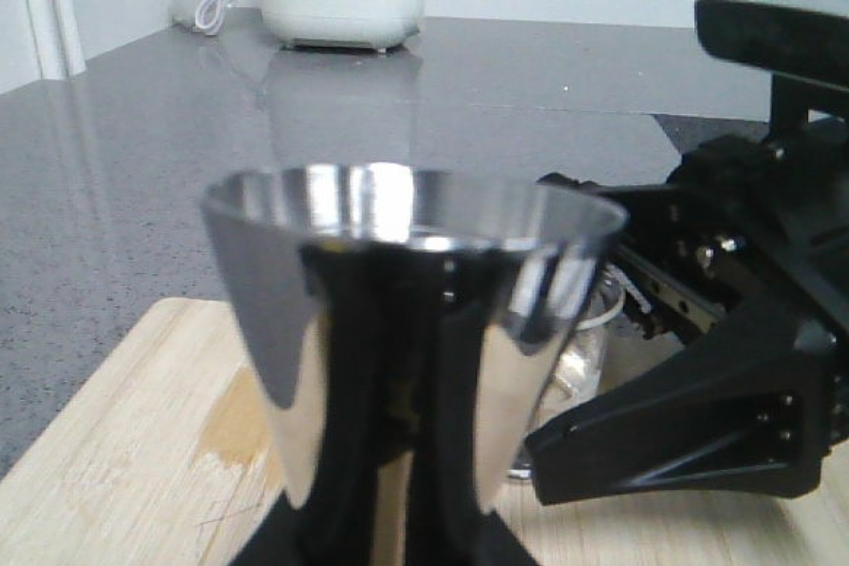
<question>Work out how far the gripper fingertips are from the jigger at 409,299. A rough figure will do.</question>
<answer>Roughly 0.07 meters</answer>
